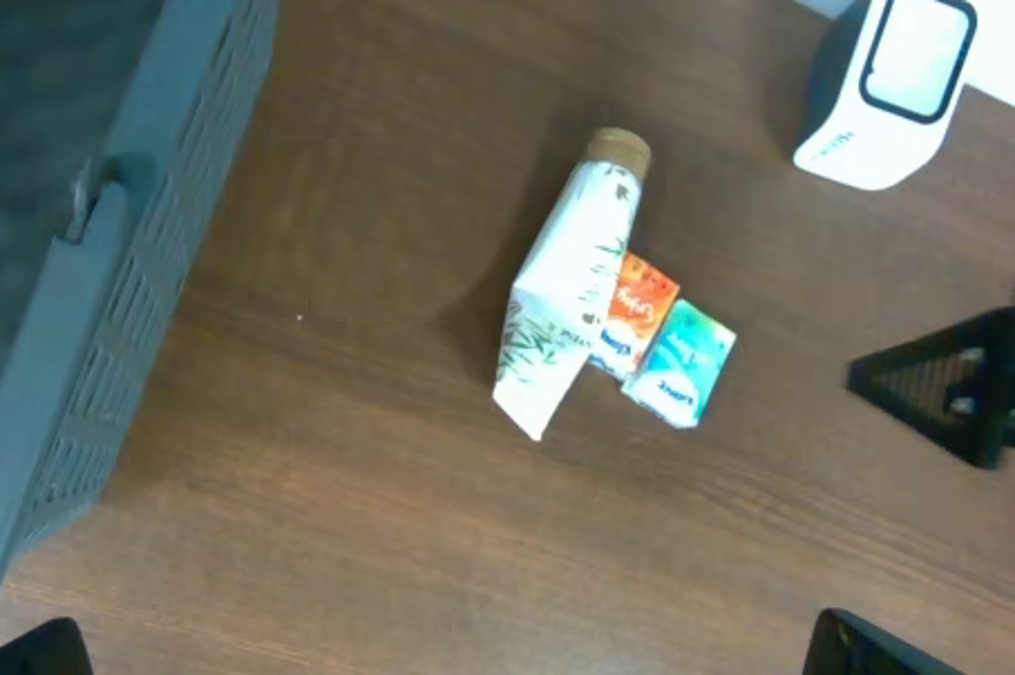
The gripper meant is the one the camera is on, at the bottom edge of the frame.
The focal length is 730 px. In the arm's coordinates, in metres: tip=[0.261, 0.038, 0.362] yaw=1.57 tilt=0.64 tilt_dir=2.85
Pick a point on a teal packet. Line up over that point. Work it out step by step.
Teal packet: pixel (671, 385)
Where the gripper would land: (328, 540)
Gap right in the picture ≈ 0.222 m
Gap up in the picture ≈ 0.103 m
Picture right, in the arm's axes = (cos(yaw), sin(yaw)) = (cos(1.57), sin(1.57)) = (0.001, 1.000)
Picture up, in the arm's axes = (-sin(yaw), cos(yaw)) = (-1.000, 0.001)
Move = gap right × picture right + gap up × picture up = 0.222 × (0.001, 1.000) + 0.103 × (-1.000, 0.001) = (-0.103, 0.222) m
Goal = tip + move = (0.261, 0.038) + (-0.103, 0.222) = (0.158, 0.260) m
Distance to move = √((-0.103)² + 0.222²) = 0.245 m
Lined up before moving (within 0.02 m)? 0.245 ≥ 0.02, so no
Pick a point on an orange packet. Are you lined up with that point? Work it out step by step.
Orange packet: pixel (642, 298)
Where the gripper would land: (328, 540)
Gap right in the picture ≈ 0.204 m
Gap up in the picture ≈ 0.163 m
Picture right, in the arm's axes = (cos(yaw), sin(yaw)) = (cos(1.57), sin(1.57)) = (0.001, 1.000)
Picture up, in the arm's axes = (-sin(yaw), cos(yaw)) = (-1.000, 0.001)
Move = gap right × picture right + gap up × picture up = 0.204 × (0.001, 1.000) + 0.163 × (-1.000, 0.001) = (-0.163, 0.204) m
Goal = tip + move = (0.261, 0.038) + (-0.163, 0.204) = (0.098, 0.242) m
Distance to move = √((-0.163)² + 0.204²) = 0.261 m
Lined up (within 0.02 m)? 0.261 ≥ 0.02, so no
